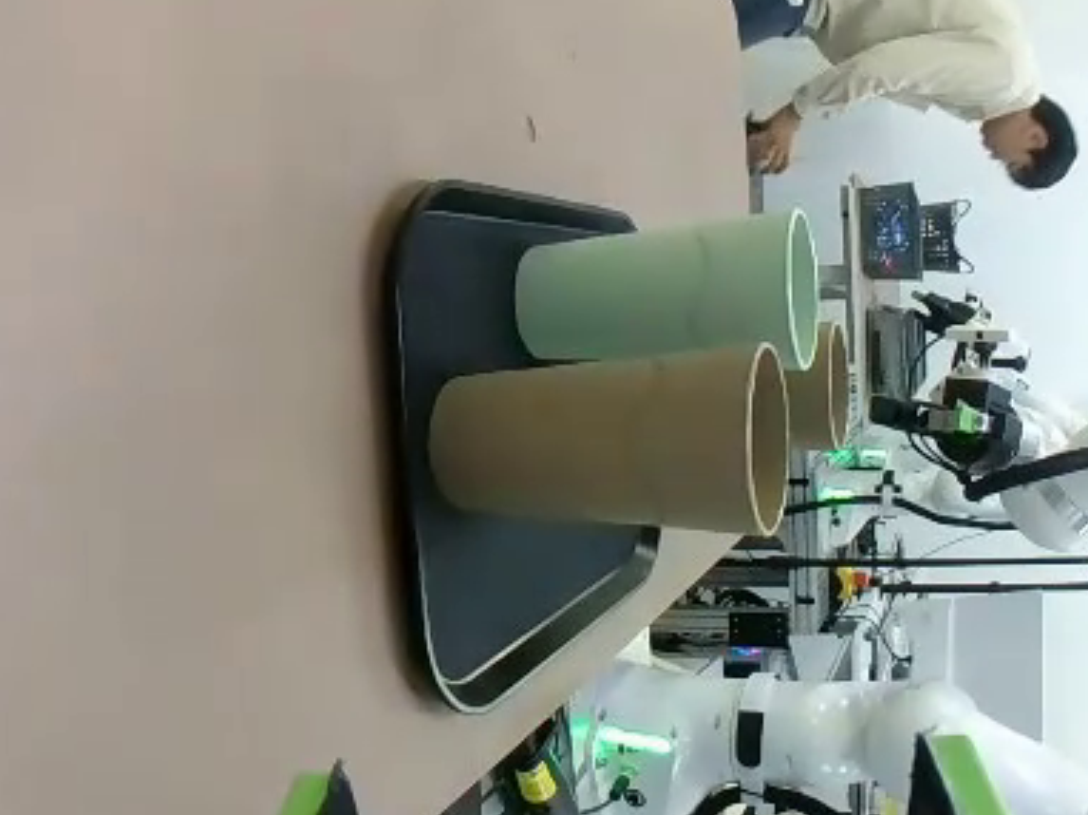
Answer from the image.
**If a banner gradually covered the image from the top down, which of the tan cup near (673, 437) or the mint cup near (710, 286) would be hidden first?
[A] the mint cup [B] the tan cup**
[A]

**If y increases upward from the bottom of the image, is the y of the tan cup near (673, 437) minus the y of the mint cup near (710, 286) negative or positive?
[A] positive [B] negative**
[B]

